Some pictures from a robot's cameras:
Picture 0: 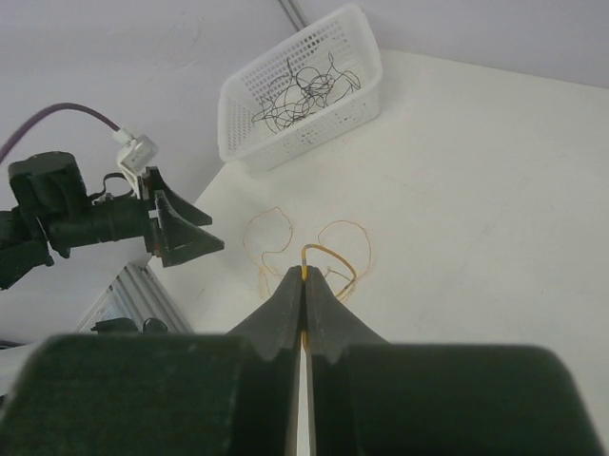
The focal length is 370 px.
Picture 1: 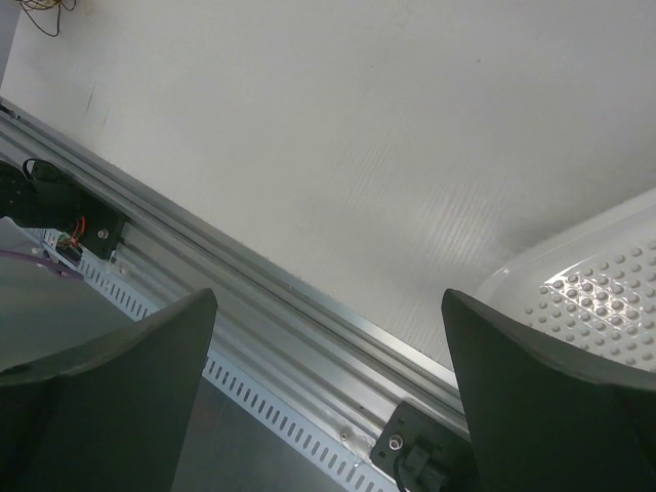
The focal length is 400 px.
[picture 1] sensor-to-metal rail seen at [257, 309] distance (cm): 45.4
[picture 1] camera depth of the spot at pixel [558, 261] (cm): 32.6
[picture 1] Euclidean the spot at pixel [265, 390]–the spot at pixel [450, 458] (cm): 20.5
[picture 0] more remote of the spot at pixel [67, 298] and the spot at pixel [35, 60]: spot at pixel [67, 298]
